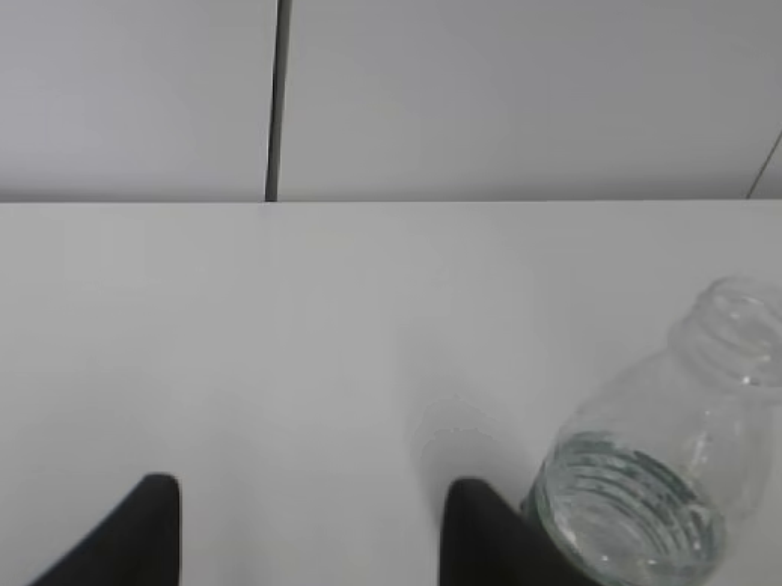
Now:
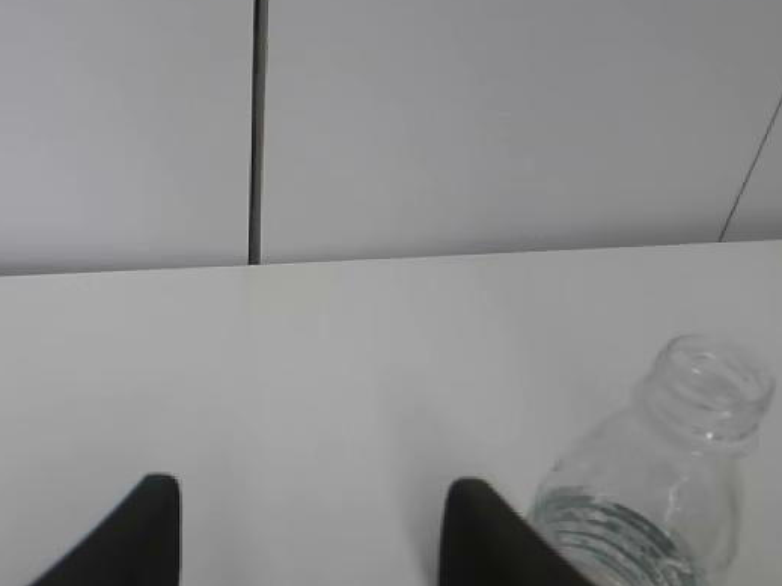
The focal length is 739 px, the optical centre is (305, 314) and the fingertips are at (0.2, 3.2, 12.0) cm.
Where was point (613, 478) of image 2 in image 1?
[637, 426]
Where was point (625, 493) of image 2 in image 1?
[647, 441]
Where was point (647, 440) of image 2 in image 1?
[678, 386]
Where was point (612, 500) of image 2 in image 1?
[633, 448]
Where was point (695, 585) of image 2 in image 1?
[713, 533]
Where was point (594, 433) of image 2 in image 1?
[622, 377]
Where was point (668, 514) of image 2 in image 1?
[692, 464]
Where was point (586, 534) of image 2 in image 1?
[603, 479]
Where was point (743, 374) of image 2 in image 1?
out of view
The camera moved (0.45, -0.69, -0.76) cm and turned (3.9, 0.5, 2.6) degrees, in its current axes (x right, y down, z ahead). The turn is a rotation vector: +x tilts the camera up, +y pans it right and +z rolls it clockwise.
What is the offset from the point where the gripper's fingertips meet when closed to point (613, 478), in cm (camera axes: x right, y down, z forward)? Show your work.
Same point in image 1: (637, 426)
Lens distortion: small
Without the rotation = (637, 426) rotated by (-3.9, -0.5, -2.6) degrees = (639, 462)
Disparity in x = 639 - 613 = 26 px
Pixels from centre = 639 - 305 = 334 px
Depth = (focal length * move right - pixels from centre * move ahead) / disparity = (739 * 0.45 - 334 * (-0.76)) / 26 = (332.55 - (-253.84)) / 26 = 586.39 / 26 = 22.6 cm
Right of the camera = (x - centre x) * depth / focal length = (613 - 305) * 22.6 / 739 = 9.4 cm
Down from the camera = (y - centre y) * depth / focal length = (478 - 314) * 22.6 / 739 = 5.0 cm
From the fingertips = (right, down, depth) - fingertips = (9.4, 5.0, 22.6) - (0.2, 3.2, 12.0) = (9.2, 1.8, 10.6) cm
Between the fingers? no
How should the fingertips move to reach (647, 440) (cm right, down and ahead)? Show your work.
Same point in image 1: (678, 386)
Lens distortion: small
Without the rotation = (678, 386) rotated by (-3.9, -0.5, -2.6) degrees = (677, 420)
Disparity in x = 677 - 647 = 30 px
Pixels from centre = 677 - 305 = 372 px
Depth = (focal length * move right - pixels from centre * move ahead) / disparity = (739 * 0.45 - 372 * (-0.76)) / 30 = (332.55 - (-282.72)) / 30 = 615.27 / 30 = 20.5 cm
Right of the camera = (x - centre x) * depth / focal length = (647 - 305) * 20.5 / 739 = 9.5 cm
Down from the camera = (y - centre y) * depth / focal length = (440 - 314) * 20.5 / 739 = 3.5 cm
From the fingertips = (right, down, depth) - fingertips = (9.5, 3.5, 20.5) - (0.2, 3.2, 12.0) = (9.3, 0.3, 8.5) cm
Between the fingers? no
